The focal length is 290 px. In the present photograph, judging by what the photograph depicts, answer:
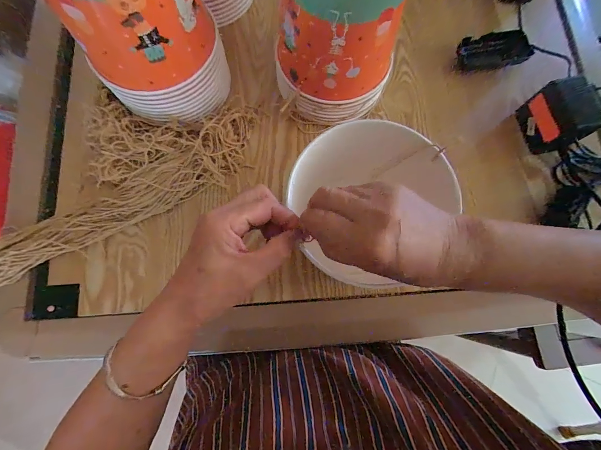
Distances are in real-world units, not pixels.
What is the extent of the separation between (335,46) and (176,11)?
165 millimetres

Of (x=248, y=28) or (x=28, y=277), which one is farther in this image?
(x=248, y=28)

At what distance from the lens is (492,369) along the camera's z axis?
1.01 m

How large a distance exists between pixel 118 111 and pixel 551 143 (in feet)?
1.95

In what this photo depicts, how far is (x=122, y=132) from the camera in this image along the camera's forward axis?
367 millimetres

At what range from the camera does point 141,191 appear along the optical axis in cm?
37.5

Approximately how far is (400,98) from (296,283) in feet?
1.06

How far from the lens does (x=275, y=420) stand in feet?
0.88

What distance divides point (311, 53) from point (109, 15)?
7.78 inches

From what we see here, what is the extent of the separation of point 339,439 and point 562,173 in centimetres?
45.3

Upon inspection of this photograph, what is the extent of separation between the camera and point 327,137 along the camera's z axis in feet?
0.93

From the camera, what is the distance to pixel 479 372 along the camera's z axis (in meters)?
1.04

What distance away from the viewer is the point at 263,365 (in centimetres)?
34.7

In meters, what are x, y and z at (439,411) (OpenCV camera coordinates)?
(0.136, 0.182, 0.278)

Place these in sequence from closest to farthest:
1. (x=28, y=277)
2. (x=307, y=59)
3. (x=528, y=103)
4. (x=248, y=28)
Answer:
(x=307, y=59), (x=28, y=277), (x=528, y=103), (x=248, y=28)

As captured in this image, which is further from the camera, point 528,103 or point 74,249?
point 528,103

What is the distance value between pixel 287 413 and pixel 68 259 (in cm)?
34.0

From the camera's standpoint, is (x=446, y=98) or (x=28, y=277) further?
(x=446, y=98)

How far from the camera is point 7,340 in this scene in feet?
1.19

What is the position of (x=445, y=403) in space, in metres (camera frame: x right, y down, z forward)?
(0.142, 0.175, 0.280)

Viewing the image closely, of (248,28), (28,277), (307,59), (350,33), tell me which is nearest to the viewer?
(350,33)

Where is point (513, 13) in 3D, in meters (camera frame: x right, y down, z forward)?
(0.348, -0.347, 0.468)

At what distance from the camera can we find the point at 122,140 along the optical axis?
0.36 metres
